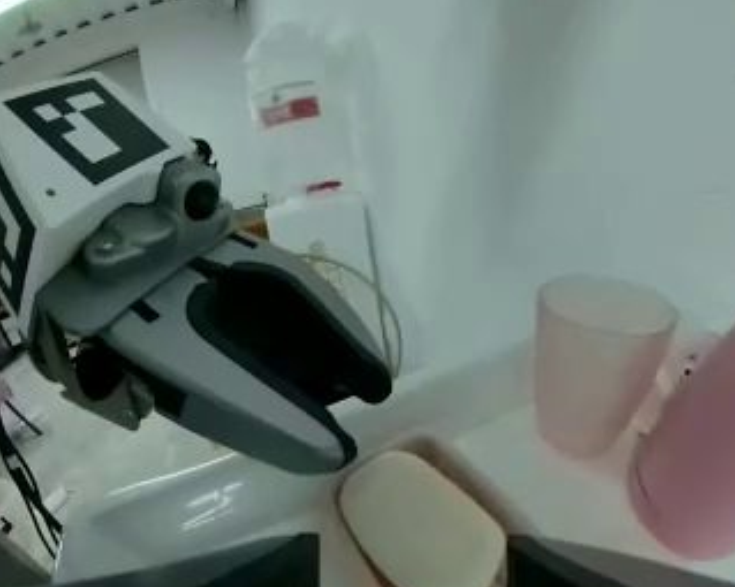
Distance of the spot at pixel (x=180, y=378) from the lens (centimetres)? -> The camera is 10.0 cm from the spot at pixel (x=180, y=378).
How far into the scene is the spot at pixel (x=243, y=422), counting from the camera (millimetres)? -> The camera is 101 mm from the spot at pixel (x=243, y=422).
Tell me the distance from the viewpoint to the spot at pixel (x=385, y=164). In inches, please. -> Its depth is about 35.2 in.
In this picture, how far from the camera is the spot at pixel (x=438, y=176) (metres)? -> 0.659 m.
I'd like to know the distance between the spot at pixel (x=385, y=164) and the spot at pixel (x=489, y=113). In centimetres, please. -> roughly 44.1 cm
